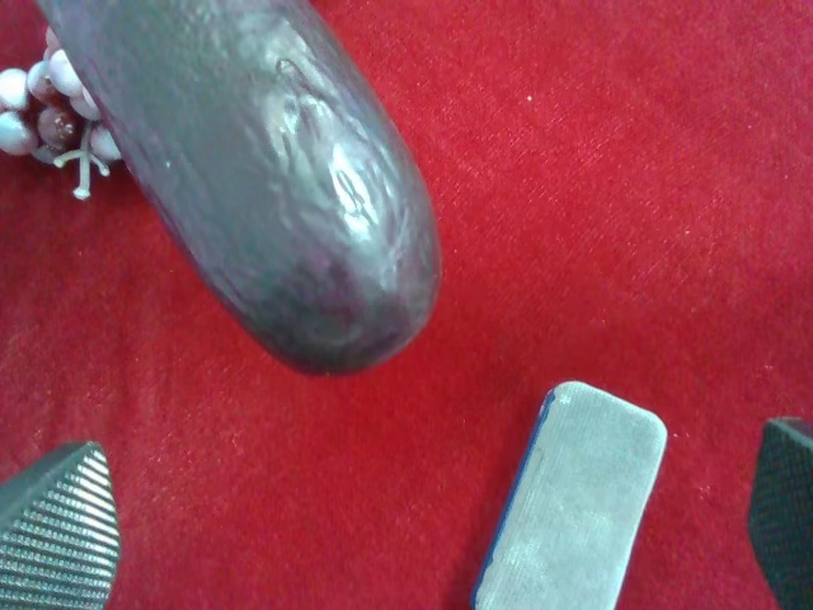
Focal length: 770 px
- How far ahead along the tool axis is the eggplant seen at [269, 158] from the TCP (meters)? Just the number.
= 0.021
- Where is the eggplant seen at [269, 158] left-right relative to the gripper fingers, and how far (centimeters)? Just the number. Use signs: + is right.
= -2.5
